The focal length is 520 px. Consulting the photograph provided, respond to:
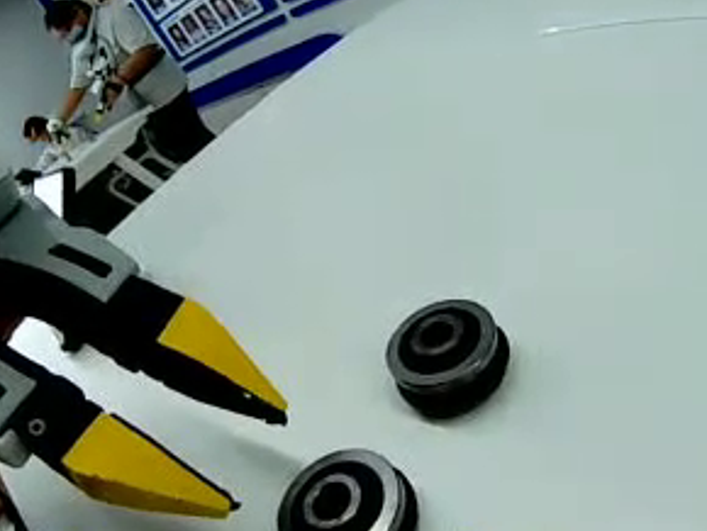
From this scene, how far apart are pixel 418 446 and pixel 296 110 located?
53.0 cm

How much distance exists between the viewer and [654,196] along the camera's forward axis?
0.708ft

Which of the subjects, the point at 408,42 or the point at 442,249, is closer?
the point at 442,249

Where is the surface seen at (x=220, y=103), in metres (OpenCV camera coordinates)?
(-0.925, -1.184, 3.518)

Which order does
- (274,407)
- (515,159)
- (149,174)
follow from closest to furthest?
(274,407) < (515,159) < (149,174)

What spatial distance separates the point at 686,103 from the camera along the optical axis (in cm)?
26.1

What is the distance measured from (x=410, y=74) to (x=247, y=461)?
1.491ft

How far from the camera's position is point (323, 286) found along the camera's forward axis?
0.282 meters

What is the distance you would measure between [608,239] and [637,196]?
3.6 cm

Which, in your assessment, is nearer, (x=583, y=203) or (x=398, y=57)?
(x=583, y=203)

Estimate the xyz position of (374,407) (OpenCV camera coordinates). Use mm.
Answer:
(9, 55, 196)

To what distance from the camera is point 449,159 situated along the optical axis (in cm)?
33.4

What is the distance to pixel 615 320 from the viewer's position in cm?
17.6

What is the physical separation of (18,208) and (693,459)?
0.246 metres

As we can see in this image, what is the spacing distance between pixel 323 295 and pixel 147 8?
12.093 ft

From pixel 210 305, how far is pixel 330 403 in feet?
0.473

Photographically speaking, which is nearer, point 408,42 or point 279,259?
point 279,259

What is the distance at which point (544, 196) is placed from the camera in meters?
0.256

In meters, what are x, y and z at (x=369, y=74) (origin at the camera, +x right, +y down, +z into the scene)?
(0.025, -0.238, 0.615)

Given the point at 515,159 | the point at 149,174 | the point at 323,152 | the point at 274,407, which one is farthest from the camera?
the point at 149,174

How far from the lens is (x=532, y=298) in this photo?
8.06 inches

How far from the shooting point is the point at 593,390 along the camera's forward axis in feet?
0.518

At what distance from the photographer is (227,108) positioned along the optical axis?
11.486ft
